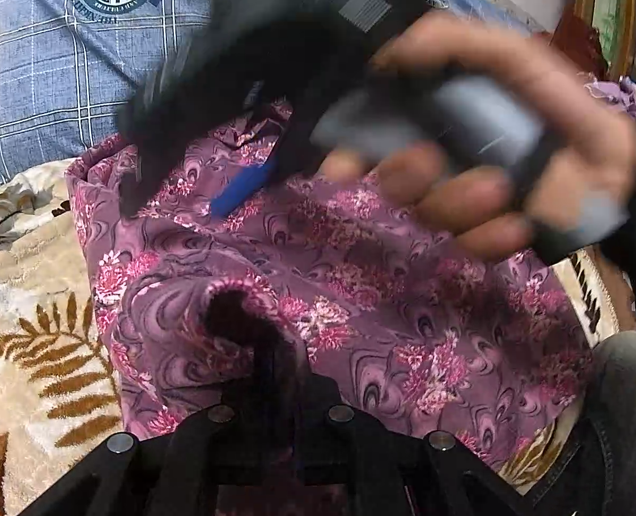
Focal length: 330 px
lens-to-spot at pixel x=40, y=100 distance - 0.301 m
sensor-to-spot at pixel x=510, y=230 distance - 0.113 m
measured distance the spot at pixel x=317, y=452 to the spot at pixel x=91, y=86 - 0.513 m
